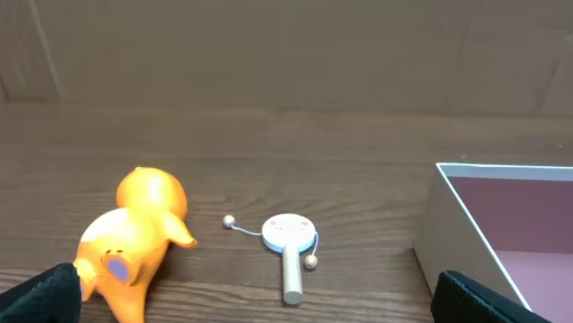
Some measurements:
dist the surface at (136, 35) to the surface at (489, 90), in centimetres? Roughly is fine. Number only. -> 57
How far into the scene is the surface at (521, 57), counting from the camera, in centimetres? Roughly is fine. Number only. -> 57
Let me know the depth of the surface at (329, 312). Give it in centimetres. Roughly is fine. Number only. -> 28
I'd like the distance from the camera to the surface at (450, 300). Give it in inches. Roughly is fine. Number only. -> 3
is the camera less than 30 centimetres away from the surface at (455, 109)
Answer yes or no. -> No.
